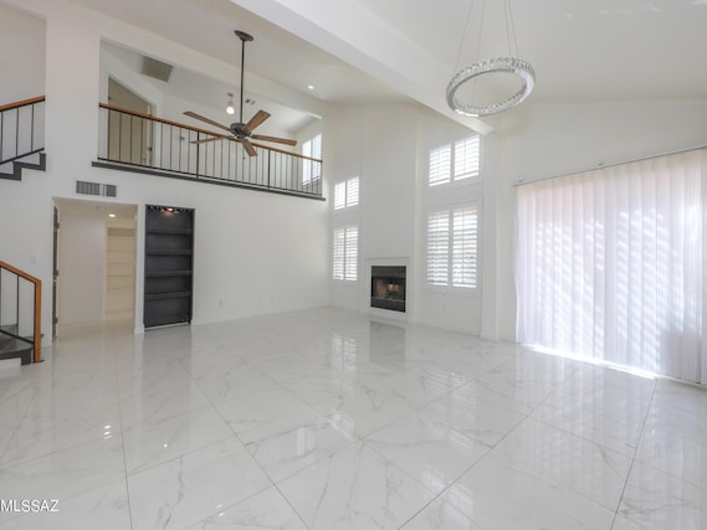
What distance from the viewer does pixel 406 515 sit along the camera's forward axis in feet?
5.07

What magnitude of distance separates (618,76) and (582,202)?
153 cm

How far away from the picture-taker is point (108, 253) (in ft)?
22.5

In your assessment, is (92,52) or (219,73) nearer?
(92,52)

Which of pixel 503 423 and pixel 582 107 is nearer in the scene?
pixel 503 423

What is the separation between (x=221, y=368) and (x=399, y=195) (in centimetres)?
514

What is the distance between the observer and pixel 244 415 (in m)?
2.51

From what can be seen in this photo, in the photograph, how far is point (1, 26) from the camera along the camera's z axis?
16.1ft

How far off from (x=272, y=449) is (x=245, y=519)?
0.56m

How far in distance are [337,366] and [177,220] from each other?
4585 millimetres

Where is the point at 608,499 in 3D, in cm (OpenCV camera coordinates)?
(147, 136, 171)

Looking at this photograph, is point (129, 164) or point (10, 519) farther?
point (129, 164)

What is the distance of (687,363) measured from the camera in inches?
132

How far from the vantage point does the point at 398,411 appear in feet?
8.61

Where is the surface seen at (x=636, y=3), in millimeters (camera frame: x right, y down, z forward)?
(2210, -2051, 2314)

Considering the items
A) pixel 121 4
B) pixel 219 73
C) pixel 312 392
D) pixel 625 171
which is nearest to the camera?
pixel 312 392

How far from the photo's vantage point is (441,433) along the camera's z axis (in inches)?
90.7

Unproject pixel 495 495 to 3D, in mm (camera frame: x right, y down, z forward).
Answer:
(819, 1341, 1702)

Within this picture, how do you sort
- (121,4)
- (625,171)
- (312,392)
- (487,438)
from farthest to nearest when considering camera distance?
(121,4)
(625,171)
(312,392)
(487,438)

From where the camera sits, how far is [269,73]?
21.6ft

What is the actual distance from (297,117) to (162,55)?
4213 mm

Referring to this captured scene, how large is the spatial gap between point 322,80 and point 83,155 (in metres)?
4.82

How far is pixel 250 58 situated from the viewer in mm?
5992
